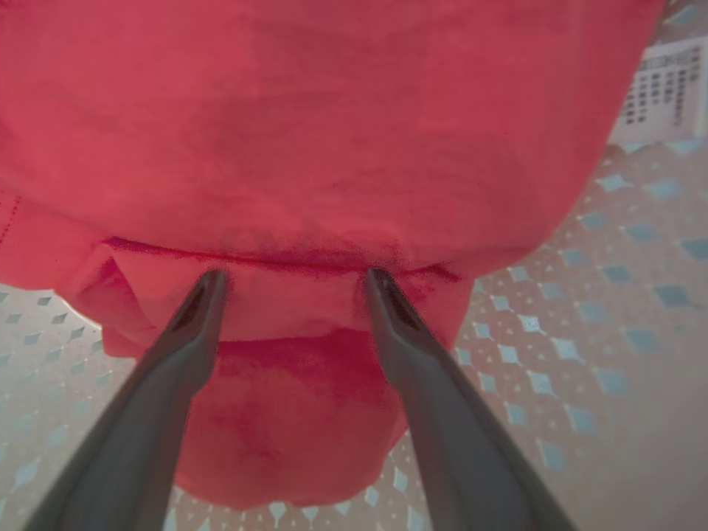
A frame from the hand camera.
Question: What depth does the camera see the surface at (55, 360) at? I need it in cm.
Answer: 13.6 cm.

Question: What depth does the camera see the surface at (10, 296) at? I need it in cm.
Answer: 13.8 cm.

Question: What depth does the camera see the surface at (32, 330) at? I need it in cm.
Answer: 13.8 cm.

